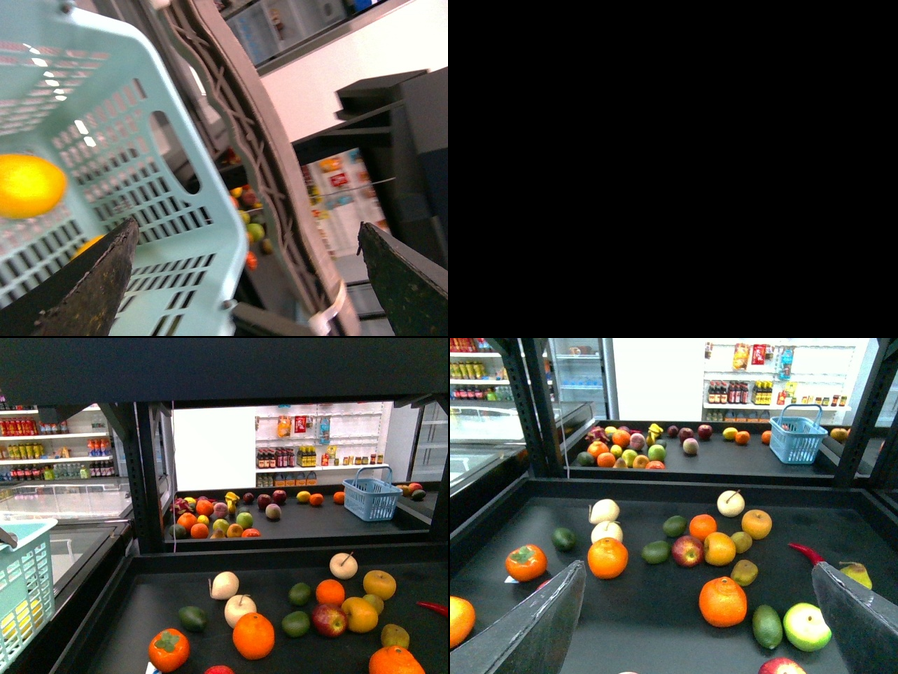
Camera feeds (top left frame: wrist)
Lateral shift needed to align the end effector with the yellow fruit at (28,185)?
Maybe 0.205m left.
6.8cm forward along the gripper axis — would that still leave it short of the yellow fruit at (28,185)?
Yep.
